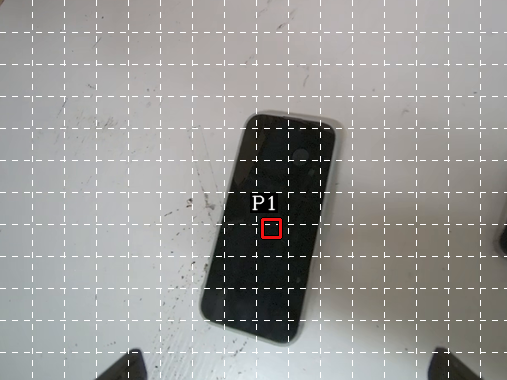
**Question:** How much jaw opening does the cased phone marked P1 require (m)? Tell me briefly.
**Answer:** The cased phone marked P1: about 0.070 m.

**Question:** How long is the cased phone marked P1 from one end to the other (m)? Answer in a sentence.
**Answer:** It measures roughly 0.148 m.

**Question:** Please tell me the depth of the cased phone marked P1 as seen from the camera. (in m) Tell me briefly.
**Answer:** Close to 0.200 m.

